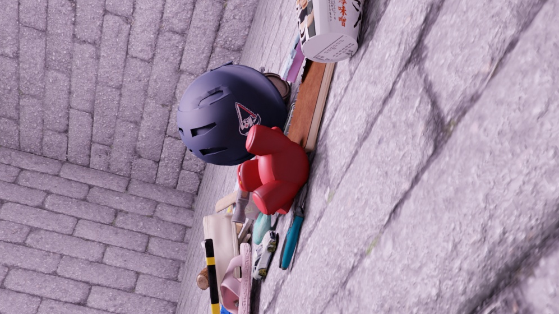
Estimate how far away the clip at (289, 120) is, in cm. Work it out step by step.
Endpoints: (294, 101), (285, 135)
True size ≈ 7.4 cm
Size in pixels = √((294 − 285)² + (135 − 101)²) = 35 px
Focal length ≈ 510 px
Depth = focal length × true size ÷ size in pixels = 510 × 7.4 ÷ 35 = 107.8 cm
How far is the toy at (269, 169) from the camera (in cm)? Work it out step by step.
Endpoints: (272, 127), (272, 214)
True size ≈ 16.1 cm
Size in pixels = 214 − 127 = 87 px
Depth = focal length × true size ÷ size in pixels = 510 × 16.1 ÷ 87 = 94.4 cm
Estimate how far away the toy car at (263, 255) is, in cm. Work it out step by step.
Endpoints: (271, 230), (253, 278)
True size ≈ 10.3 cm
Size in pixels = √((271 − 253)² + (278 − 230)²) = 51 px
Depth = focal length × true size ÷ size in pixels = 510 × 10.3 ÷ 51 = 103.0 cm
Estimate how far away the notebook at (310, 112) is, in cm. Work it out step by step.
Endpoints: (327, 63), (306, 151)
True size ≈ 17.2 cm
Size in pixels = √((327 − 306)² + (151 − 63)²) = 90 px
Depth = focal length × true size ÷ size in pixels = 510 × 17.2 ÷ 90 = 97.5 cm
